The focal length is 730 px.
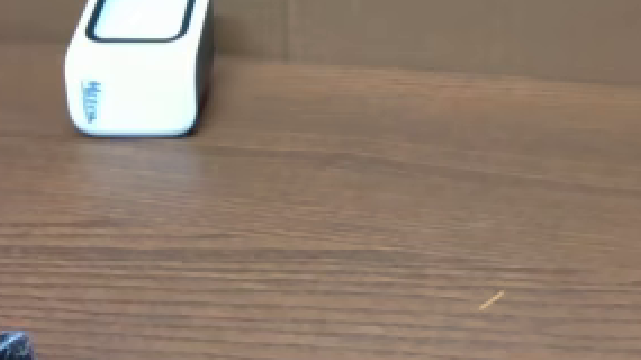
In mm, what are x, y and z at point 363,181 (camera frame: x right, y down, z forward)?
(29, 0, 480)

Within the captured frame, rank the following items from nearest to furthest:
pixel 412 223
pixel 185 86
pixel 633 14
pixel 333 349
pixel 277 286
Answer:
pixel 333 349, pixel 277 286, pixel 412 223, pixel 185 86, pixel 633 14

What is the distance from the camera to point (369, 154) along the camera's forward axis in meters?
0.512

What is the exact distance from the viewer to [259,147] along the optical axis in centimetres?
52.2

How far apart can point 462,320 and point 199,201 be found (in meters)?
0.184

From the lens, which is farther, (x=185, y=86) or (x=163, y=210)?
(x=185, y=86)

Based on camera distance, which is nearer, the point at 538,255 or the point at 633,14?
the point at 538,255

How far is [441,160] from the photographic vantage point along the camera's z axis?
500mm

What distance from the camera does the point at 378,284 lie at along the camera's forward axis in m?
0.394

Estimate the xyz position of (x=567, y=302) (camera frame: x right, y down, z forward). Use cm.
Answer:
(12.9, 6.4, 37.6)

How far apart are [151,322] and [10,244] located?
114 millimetres

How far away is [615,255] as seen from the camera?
1.334 ft

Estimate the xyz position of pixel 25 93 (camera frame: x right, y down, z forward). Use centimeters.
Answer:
(-23.6, -7.1, 60.9)

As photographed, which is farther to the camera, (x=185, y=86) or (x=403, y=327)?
(x=185, y=86)

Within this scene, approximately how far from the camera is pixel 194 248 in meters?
0.425

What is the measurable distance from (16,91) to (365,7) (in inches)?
11.59

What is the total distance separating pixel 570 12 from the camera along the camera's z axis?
1.902ft

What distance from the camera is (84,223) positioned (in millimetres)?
450

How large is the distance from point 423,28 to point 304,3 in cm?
10.7

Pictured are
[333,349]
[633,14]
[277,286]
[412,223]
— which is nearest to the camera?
[333,349]

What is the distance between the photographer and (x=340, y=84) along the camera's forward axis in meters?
0.611

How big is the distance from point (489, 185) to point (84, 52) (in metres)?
0.291

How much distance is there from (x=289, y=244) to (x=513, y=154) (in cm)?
18.2
